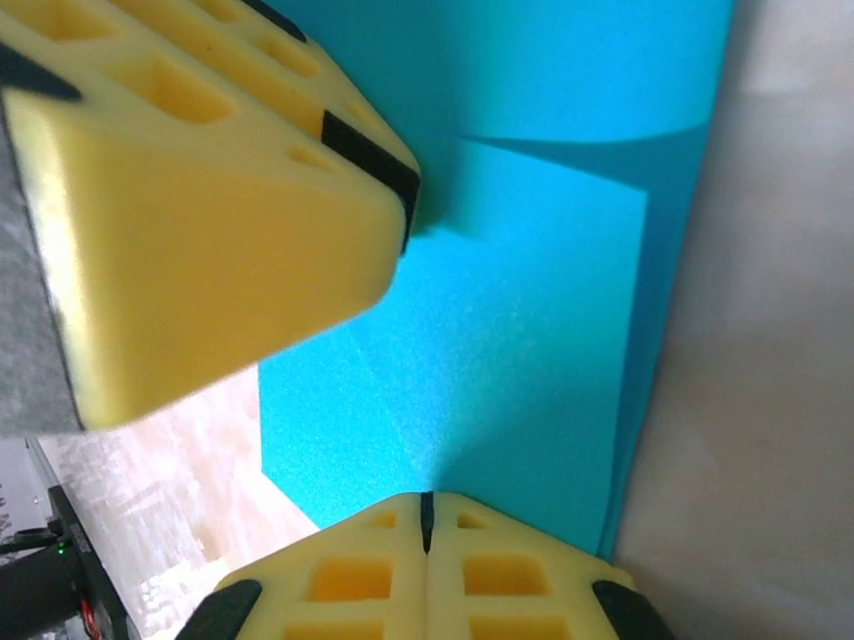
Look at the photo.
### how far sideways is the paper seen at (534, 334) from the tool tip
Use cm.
right 1.3

